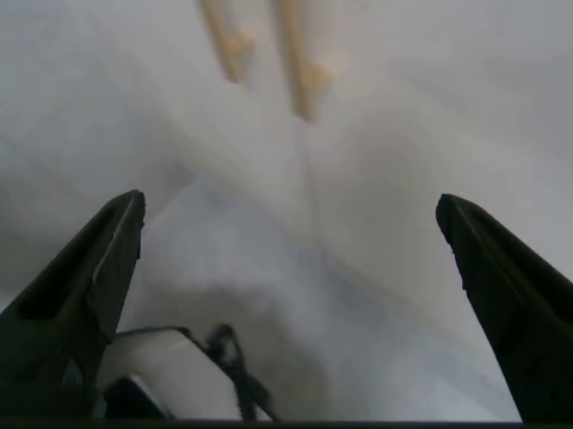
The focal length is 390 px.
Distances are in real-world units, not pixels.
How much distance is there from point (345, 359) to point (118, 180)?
598mm

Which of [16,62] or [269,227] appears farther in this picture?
[269,227]

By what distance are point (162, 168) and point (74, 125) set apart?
244mm

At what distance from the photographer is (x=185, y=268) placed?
90.3cm

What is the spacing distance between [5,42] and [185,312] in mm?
597

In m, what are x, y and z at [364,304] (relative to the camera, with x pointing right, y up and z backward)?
(0.160, -0.184, -0.807)

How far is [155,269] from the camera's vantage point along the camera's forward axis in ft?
3.000

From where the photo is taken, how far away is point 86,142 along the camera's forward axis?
0.721 m

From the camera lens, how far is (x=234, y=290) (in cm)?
86.2

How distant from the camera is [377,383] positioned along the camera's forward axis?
0.744 metres

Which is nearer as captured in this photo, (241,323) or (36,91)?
(36,91)

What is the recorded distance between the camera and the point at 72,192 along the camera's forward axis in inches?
29.43

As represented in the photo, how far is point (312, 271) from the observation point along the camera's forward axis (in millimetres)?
852

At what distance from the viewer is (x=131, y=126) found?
0.787 meters

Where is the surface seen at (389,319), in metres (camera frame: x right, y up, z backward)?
(0.205, -0.210, -0.786)

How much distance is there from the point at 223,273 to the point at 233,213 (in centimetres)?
14.9
